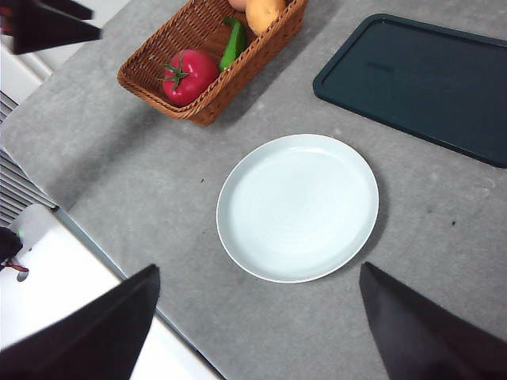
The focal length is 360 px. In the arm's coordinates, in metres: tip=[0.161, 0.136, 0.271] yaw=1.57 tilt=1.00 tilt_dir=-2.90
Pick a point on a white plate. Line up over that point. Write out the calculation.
White plate: at (299, 208)
Where the gripper would land: (354, 370)
Offset right in the image ~ -0.038 m
Offset up in the image ~ 0.164 m
Image right, in the arm's axes = (cos(yaw), sin(yaw)) = (cos(1.57), sin(1.57)) = (0.001, 1.000)
Image up, in the arm's axes = (-sin(yaw), cos(yaw)) = (-1.000, 0.001)
Move = offset right * image right + offset up * image up = -0.038 * (0.001, 1.000) + 0.164 * (-1.000, 0.001) = (-0.164, -0.038) m
New position = tip + move = (0.161, 0.136) + (-0.164, -0.038) = (-0.003, 0.098) m
Length of the move = sqrt((-0.164)**2 + (-0.038)**2) = 0.168 m
Already lined up (within 0.02 m)? 0.168 >= 0.02, so no
